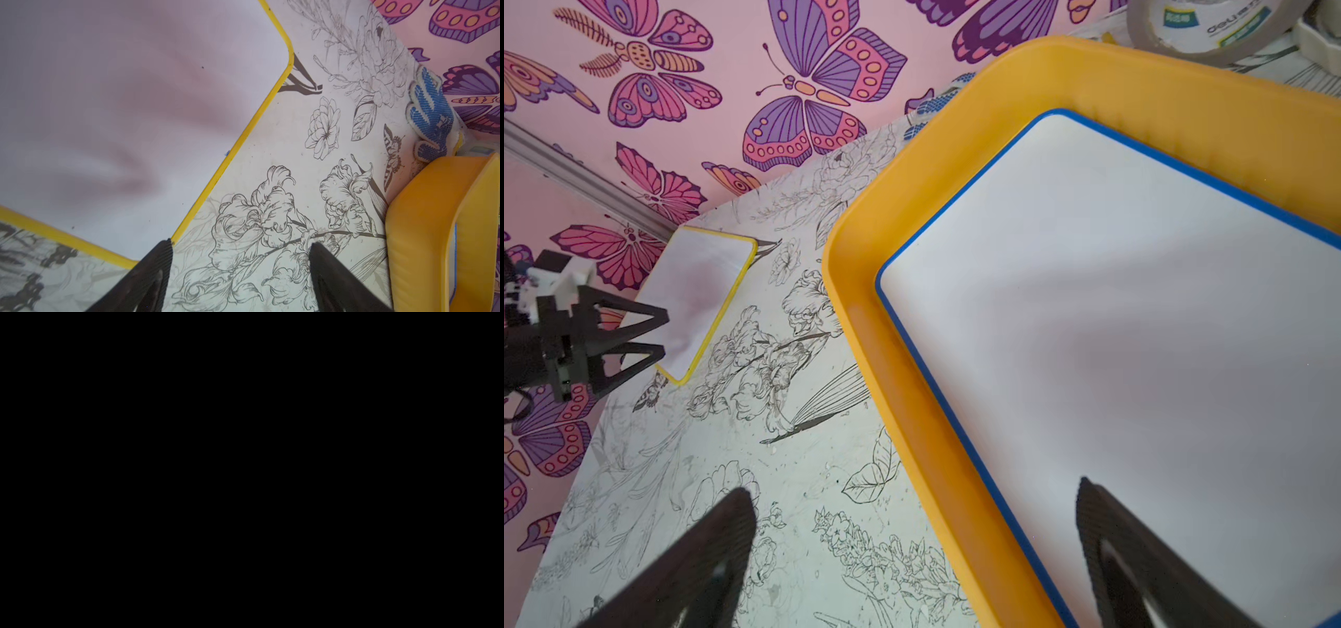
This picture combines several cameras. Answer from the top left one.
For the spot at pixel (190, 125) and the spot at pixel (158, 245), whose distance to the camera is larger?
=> The spot at pixel (190, 125), it's more distant.
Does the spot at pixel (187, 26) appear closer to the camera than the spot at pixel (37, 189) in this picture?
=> No
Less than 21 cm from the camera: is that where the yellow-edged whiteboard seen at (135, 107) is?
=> Yes
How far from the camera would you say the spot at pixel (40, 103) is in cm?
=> Roughly 9.5 cm from the viewpoint.
